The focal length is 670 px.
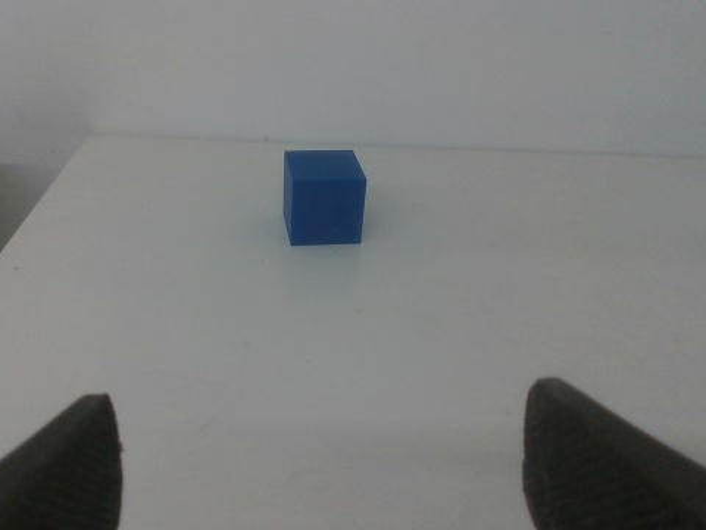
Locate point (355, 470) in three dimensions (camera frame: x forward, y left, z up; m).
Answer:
(0.307, -0.001, -0.094)

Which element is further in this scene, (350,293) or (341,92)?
(341,92)

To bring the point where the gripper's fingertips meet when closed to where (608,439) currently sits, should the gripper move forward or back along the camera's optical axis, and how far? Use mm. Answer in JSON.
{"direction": "back", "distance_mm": 25}

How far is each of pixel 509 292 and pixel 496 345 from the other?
0.191 feet

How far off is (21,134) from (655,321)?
1.825 feet

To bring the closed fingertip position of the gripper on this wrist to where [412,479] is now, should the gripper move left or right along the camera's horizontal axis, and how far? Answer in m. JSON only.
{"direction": "right", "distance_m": 0.031}

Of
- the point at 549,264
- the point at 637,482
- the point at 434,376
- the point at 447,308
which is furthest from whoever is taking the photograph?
the point at 549,264

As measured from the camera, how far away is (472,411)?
34.5 cm

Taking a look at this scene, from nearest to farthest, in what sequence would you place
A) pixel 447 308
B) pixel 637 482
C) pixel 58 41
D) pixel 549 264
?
pixel 637 482
pixel 447 308
pixel 549 264
pixel 58 41

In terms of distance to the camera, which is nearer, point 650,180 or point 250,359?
point 250,359

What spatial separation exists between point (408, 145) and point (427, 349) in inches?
11.74

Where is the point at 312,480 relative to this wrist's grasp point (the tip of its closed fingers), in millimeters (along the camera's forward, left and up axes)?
(181, 14, -66)

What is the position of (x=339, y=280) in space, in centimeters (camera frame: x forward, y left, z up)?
(44.1, 0.9, -1.0)

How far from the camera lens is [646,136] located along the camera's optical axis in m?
0.640

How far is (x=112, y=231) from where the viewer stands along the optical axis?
0.475m

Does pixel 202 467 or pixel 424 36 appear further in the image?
pixel 424 36

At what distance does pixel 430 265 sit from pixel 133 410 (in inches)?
8.81

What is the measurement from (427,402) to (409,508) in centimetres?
6.7

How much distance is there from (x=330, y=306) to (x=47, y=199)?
25.8cm

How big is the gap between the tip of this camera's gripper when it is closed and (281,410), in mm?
223

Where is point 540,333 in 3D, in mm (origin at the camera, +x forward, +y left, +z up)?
(406, -111, -41)

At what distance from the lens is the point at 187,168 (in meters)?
0.575

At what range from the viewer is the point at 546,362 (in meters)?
0.382

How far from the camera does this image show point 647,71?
1.991 feet

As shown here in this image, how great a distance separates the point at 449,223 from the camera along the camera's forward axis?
0.517 metres

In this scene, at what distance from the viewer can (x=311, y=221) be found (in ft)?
1.512

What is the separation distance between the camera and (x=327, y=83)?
0.599 metres
